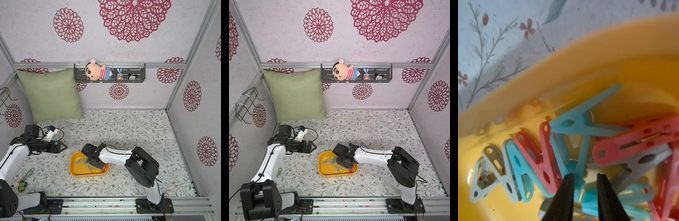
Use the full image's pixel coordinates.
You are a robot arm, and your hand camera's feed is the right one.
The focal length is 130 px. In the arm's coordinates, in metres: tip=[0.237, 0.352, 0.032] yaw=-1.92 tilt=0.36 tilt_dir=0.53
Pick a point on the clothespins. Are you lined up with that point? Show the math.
Clothespins: at (581, 154)
Where the gripper would land: (589, 173)
Gap right in the image ≈ -0.004 m
Gap up in the image ≈ 0.019 m
Image right, in the arm's axes = (cos(yaw), sin(yaw)) = (cos(-1.92), sin(-1.92)) = (-0.342, -0.940)
Image up, in the arm's axes = (-sin(yaw), cos(yaw)) = (0.940, -0.342)
Move = gap right * image right + gap up * image up = -0.004 * (-0.342, -0.940) + 0.019 * (0.940, -0.342) = (0.019, -0.003) m
Goal = tip + move = (0.237, 0.352) + (0.019, -0.003) = (0.256, 0.349) m
Length of the move = sqrt(0.019^2 + (-0.003)^2) = 0.019 m
Lined up (within 0.02 m)? 0.019 < 0.02, so yes
